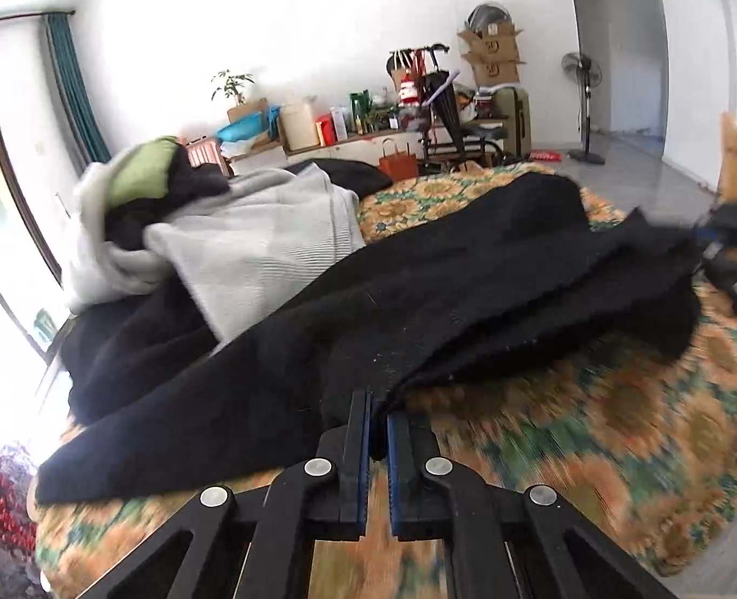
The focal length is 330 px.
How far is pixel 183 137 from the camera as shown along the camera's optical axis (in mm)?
2164

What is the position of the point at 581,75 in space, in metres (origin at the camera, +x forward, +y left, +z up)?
(1.974, -1.833, 2.004)

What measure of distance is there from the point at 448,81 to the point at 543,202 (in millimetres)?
1687

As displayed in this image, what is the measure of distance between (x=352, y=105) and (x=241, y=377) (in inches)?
93.79

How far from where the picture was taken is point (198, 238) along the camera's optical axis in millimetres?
294

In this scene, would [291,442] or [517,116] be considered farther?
[517,116]

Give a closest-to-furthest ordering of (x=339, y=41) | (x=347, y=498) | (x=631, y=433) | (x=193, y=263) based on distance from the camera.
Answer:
1. (x=347, y=498)
2. (x=631, y=433)
3. (x=193, y=263)
4. (x=339, y=41)

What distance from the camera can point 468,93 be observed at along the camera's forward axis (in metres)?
2.266

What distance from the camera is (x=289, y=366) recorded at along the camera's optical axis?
0.183 meters

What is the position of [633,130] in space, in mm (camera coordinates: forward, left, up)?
(2665, -3162, 2104)

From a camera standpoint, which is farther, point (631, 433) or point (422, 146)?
point (422, 146)

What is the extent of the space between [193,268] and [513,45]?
9.094ft

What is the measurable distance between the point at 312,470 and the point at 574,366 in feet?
0.686

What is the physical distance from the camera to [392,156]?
2.046 m

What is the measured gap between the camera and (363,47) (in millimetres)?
1971

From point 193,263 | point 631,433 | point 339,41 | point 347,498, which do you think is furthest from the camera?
point 339,41

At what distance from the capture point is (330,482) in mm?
72

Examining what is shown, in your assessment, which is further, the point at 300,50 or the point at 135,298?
the point at 300,50

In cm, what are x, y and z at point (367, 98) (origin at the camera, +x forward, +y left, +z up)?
(209.7, 1.5, 145.7)

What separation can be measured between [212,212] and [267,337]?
0.838ft

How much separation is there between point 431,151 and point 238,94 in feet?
4.926

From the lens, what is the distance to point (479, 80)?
2153 mm

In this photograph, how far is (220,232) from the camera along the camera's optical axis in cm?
31.4
